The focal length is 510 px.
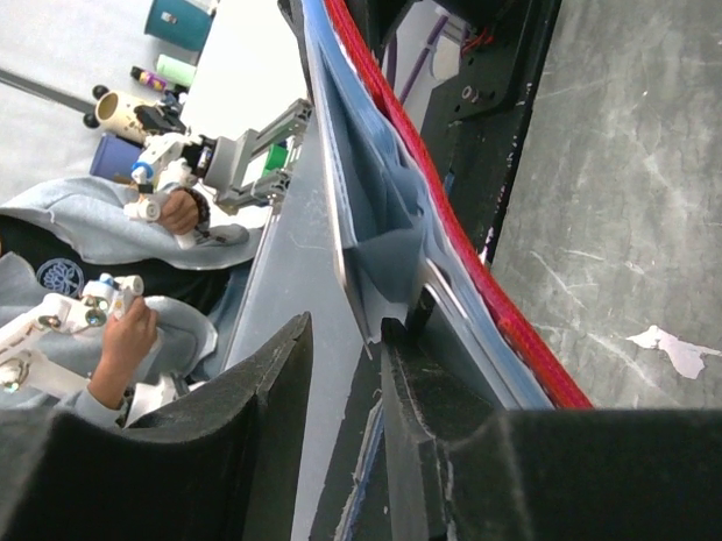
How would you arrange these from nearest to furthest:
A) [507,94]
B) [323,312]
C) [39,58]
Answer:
1. [507,94]
2. [323,312]
3. [39,58]

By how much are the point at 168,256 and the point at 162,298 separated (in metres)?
0.094

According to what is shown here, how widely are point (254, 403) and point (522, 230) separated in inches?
9.89

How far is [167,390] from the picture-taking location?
103.8 centimetres

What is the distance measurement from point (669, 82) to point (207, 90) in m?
2.501

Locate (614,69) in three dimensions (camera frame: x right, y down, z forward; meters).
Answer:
(0.140, -0.111, 0.275)

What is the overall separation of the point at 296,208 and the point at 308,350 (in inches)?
23.40

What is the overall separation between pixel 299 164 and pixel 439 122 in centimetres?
38.9

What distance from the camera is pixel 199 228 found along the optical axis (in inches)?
44.22

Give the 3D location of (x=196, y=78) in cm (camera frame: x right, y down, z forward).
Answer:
(-80.1, -93.4, 243.8)

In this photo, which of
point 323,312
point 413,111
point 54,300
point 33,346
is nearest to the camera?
point 413,111

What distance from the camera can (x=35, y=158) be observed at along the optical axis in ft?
7.599

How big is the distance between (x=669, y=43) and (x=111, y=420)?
109.0 cm

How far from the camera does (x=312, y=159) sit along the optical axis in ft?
2.348

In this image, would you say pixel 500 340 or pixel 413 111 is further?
pixel 413 111

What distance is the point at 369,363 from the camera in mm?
400

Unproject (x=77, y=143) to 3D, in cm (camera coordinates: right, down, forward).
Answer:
(-135.1, -60.4, 238.8)

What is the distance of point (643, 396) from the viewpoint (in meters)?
0.208

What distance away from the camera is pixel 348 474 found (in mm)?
379

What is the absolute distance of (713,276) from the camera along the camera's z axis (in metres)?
0.198

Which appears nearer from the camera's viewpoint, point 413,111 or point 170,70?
point 413,111

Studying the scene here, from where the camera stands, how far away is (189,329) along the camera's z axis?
112.6 centimetres

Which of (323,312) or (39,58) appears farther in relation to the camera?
(39,58)
